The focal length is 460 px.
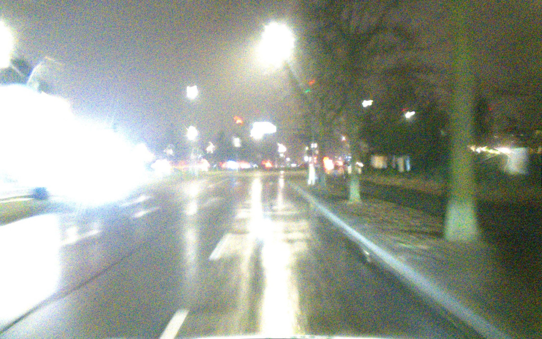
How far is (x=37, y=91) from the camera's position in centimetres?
1751

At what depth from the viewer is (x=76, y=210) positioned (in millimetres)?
16216

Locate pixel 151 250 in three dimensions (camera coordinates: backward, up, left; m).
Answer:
(-8.80, -1.54, 2.40)

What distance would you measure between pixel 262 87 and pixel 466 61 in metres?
46.1

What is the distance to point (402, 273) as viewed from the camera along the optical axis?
7.05m

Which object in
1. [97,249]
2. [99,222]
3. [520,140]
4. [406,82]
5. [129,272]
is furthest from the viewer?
[520,140]

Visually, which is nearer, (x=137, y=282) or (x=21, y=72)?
(x=137, y=282)

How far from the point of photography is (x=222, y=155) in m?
78.3

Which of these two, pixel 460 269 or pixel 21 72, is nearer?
pixel 460 269

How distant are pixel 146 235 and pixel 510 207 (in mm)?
11758

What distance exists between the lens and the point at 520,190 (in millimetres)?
15712

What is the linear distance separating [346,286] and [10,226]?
32.9 feet

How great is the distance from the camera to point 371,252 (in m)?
8.70

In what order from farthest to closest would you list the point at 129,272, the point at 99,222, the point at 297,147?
1. the point at 297,147
2. the point at 99,222
3. the point at 129,272

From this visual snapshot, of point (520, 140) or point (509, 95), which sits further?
point (520, 140)

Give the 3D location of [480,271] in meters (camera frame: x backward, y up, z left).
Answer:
(-6.36, -1.40, -2.86)

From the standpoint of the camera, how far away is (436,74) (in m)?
16.0

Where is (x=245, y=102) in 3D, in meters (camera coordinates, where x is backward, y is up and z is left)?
(-53.56, 7.14, 3.52)

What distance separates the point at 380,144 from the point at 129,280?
28.9m

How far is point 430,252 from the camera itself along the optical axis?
25.3 feet

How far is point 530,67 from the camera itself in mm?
13779

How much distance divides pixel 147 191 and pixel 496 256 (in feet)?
72.4

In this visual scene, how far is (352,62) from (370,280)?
1290cm
